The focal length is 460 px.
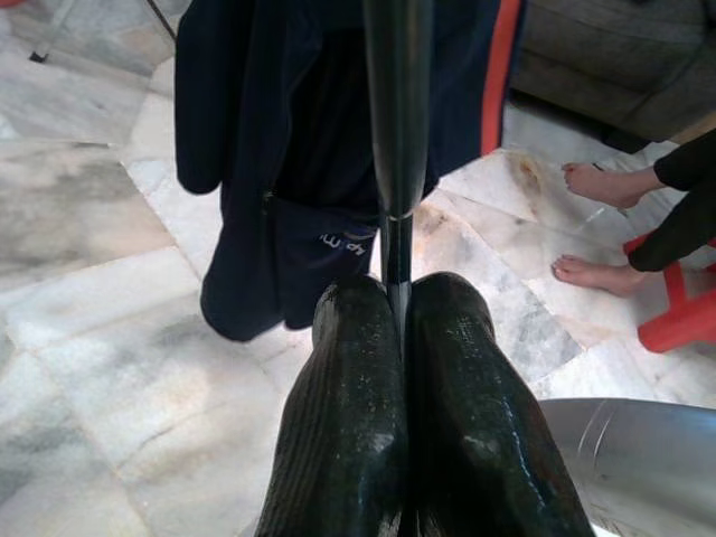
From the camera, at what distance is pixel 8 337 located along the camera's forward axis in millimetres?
740

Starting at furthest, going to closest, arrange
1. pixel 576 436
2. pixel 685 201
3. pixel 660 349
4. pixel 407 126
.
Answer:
pixel 660 349, pixel 685 201, pixel 576 436, pixel 407 126

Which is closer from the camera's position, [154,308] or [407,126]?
[407,126]

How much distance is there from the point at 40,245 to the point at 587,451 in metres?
0.927

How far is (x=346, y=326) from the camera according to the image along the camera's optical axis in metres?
0.072

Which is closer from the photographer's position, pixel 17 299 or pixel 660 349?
pixel 17 299

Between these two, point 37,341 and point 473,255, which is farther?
point 473,255

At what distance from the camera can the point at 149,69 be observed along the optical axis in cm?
109.9

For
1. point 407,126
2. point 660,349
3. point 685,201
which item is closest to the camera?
point 407,126

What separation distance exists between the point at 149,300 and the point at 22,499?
342 mm

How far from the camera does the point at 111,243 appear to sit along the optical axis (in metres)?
0.864

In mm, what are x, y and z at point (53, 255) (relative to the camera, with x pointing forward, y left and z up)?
(824, 569, 23)

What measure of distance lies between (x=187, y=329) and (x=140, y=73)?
2.220 ft

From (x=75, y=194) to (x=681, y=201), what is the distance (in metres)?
1.294

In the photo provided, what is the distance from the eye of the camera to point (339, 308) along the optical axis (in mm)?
77

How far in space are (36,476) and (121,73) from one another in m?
0.879

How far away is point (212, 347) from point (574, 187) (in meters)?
0.997

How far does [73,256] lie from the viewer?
833 mm

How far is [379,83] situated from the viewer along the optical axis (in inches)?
2.77

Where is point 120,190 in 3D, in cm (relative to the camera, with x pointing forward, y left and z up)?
(92.1, 49.6, 15.9)

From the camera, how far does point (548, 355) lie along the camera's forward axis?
105.1cm

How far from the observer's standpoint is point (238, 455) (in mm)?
744

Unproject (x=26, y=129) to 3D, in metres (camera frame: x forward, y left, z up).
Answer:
(0.930, 0.697, 0.289)
